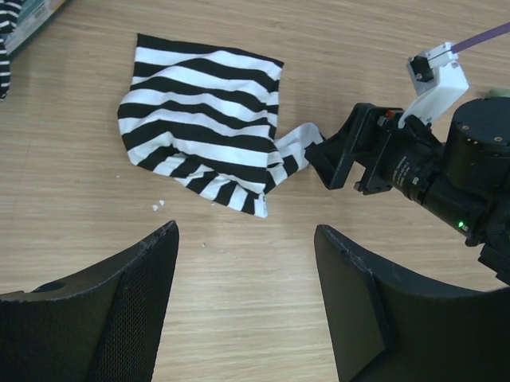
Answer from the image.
To reach the striped cloth at (197, 114), the hand has to go left.
From the viewpoint of this photo, the striped cloth at (197, 114) is 37.5 cm away.
